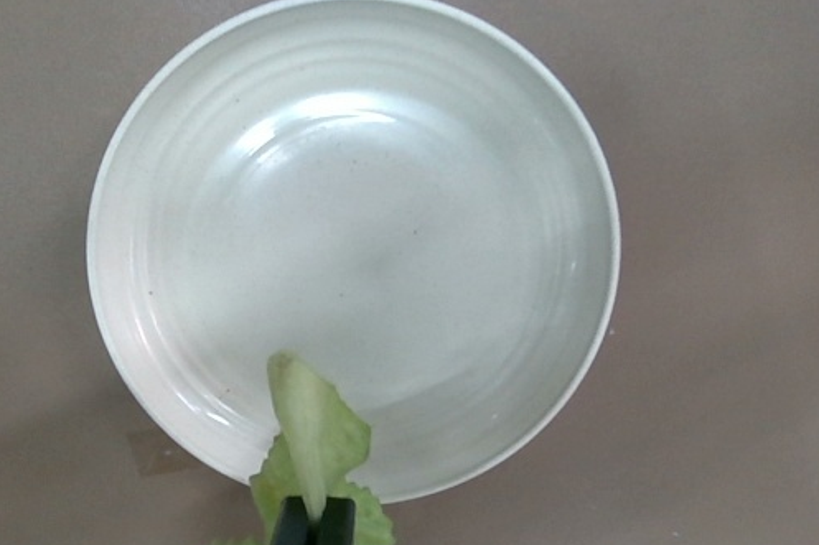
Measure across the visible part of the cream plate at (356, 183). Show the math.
Real span ~ 19.8 cm
Edges: (91, 206), (617, 277)
Span in pixels = sqrt((617 - 91)**2 + (277 - 206)**2) = 531 px
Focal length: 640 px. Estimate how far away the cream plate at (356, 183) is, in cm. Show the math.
Depth = focal length * real span / span in pixels = 640 * 19.8 / 531 = 23.9 cm
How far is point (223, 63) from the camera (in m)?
0.223
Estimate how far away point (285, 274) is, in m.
0.261
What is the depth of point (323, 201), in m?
0.252
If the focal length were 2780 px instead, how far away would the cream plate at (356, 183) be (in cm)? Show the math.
Depth = focal length * real span / span in pixels = 2780 * 19.8 / 531 = 103.7 cm
